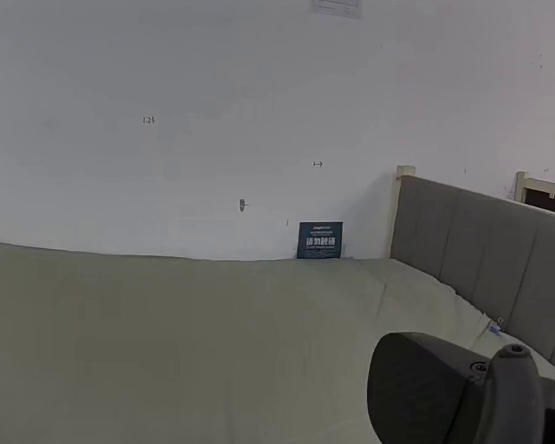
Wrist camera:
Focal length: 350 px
is the camera less than 200 cm away from the surface at 286,1 Answer: Yes.
i need the depth for the surface at 131,252
Reply in plain English. Answer: Maybe 118.8 cm.
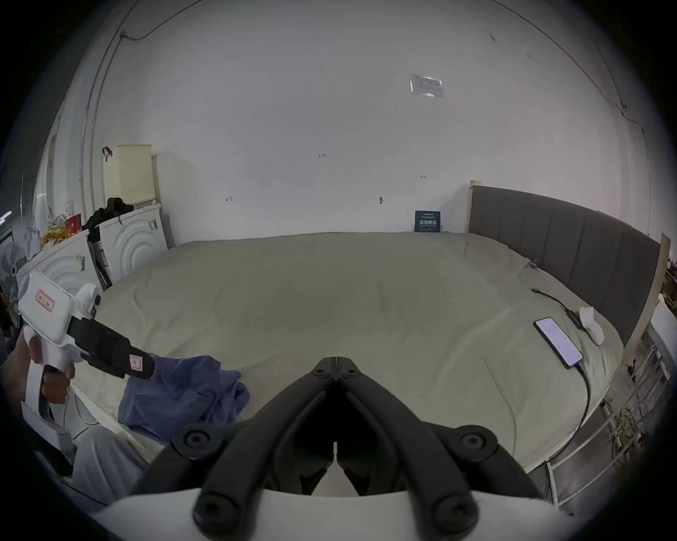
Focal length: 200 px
is the camera less than 6 cm away from the surface at 306,390 Answer: No.
i need the depth for the surface at 345,133
Reply in plain English. Answer: Maybe 99.2 cm.
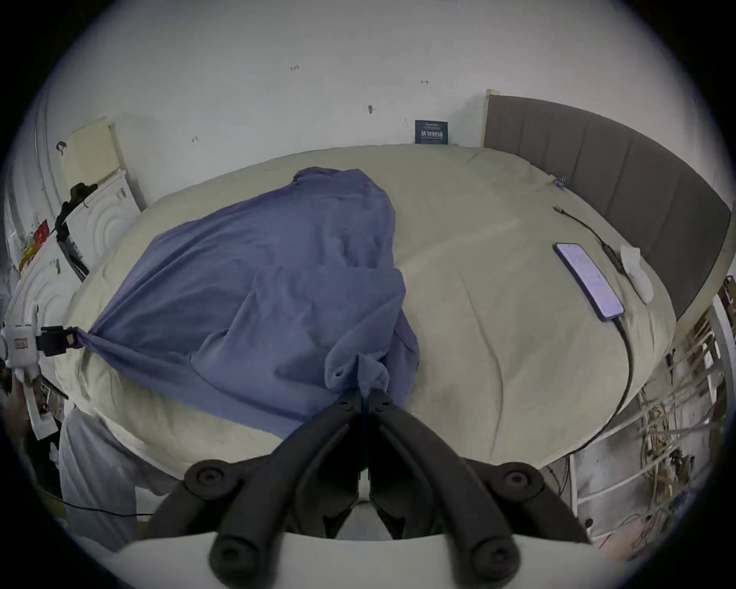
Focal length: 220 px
is the camera less than 100 cm away from the surface at 441,163 Answer: Yes.
i need the depth for the surface at 244,218
Reply in plain English. Answer: Maybe 35.7 cm.
